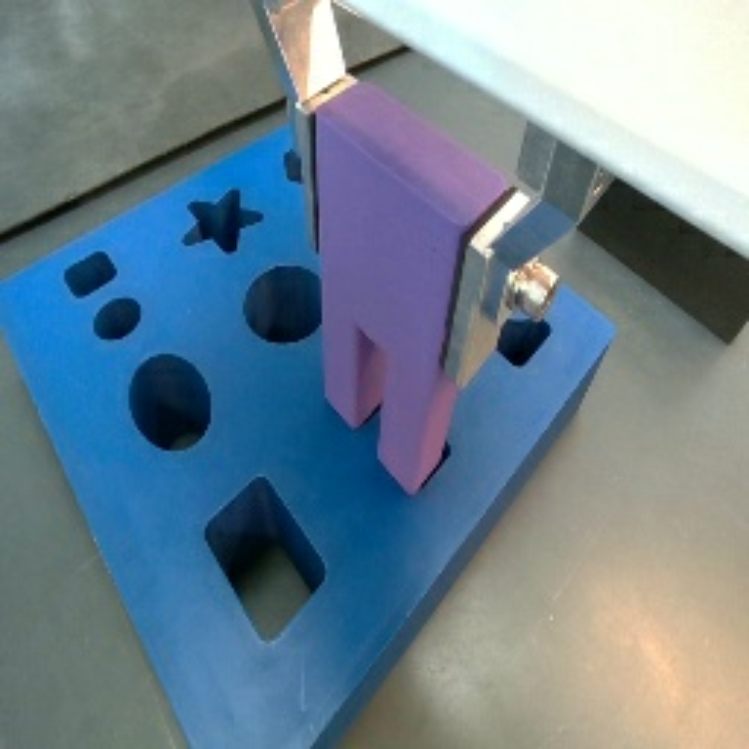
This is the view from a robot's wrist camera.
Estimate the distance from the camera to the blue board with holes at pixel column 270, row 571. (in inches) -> 8.6
